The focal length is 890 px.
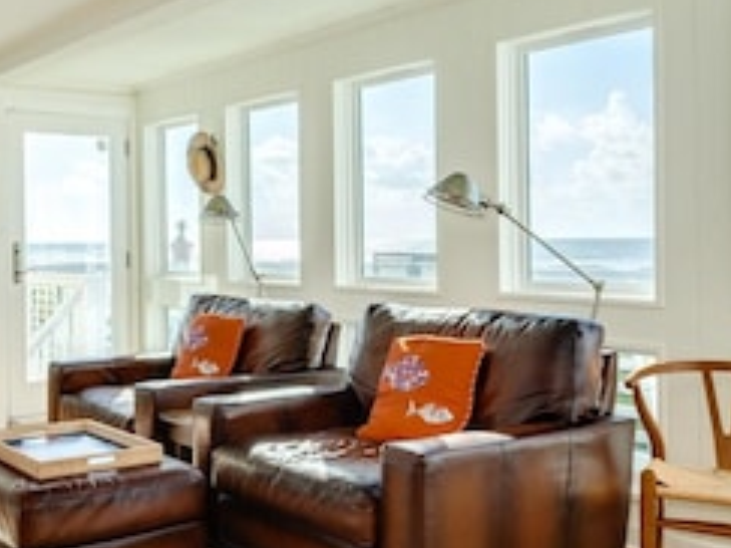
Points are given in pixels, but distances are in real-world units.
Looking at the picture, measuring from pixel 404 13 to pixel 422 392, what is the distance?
6.42ft

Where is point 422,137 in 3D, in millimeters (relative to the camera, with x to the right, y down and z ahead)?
(244, -664, 4396)

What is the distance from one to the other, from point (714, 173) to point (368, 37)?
1.77 m

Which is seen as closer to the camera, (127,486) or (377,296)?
(127,486)

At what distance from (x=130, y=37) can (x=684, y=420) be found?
293 centimetres

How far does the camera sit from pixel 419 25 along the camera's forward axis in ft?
13.9

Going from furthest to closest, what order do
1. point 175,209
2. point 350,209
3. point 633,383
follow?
point 175,209 > point 350,209 > point 633,383

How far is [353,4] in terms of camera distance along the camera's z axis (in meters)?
4.23

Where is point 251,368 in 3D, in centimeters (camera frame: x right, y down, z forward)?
(-53, 42, 397)

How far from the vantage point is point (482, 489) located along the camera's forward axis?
268cm

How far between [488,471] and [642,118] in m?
1.69

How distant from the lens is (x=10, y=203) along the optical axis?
16.9 ft

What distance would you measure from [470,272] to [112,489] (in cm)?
201

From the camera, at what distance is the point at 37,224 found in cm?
536

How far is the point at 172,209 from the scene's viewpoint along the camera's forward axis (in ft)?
18.8

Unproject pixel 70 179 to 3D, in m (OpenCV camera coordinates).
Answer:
(-1.93, -0.62, 5.54)

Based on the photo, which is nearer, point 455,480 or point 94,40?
point 455,480

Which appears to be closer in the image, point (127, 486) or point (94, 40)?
point (127, 486)

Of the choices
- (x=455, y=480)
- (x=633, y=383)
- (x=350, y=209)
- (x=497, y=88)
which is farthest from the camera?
(x=350, y=209)

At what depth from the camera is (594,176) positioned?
3836 millimetres

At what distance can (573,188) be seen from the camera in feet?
12.8

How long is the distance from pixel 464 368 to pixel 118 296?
3297mm

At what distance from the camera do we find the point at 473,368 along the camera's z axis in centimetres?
318
